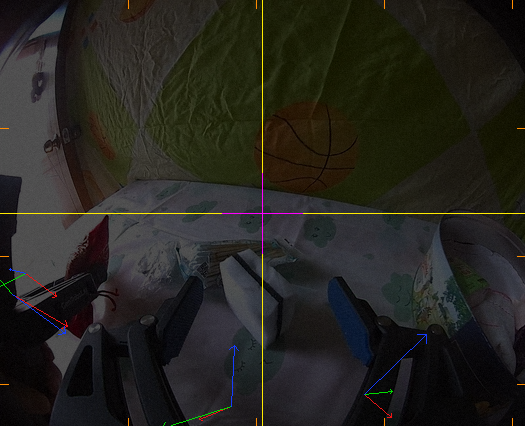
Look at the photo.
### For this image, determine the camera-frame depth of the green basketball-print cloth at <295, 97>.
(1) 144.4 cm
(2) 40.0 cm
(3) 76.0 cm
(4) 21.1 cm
(4) 21.1 cm

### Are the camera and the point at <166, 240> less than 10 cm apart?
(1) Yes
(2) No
(2) No

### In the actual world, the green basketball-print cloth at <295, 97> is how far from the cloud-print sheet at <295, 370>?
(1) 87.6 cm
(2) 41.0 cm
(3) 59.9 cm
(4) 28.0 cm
(4) 28.0 cm

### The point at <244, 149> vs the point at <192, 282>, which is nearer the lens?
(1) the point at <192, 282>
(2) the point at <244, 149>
(1) the point at <192, 282>

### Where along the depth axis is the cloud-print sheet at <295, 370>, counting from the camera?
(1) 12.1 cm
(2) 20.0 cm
(1) 12.1 cm

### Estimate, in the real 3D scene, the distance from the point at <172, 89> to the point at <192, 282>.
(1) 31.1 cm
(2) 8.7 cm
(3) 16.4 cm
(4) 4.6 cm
(1) 31.1 cm

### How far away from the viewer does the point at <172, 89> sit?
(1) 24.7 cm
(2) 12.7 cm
(1) 24.7 cm

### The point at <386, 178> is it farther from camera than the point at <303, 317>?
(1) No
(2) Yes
(2) Yes

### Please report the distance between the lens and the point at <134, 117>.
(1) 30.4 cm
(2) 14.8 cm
(1) 30.4 cm

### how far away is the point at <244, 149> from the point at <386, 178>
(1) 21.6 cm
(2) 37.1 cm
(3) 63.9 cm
(1) 21.6 cm

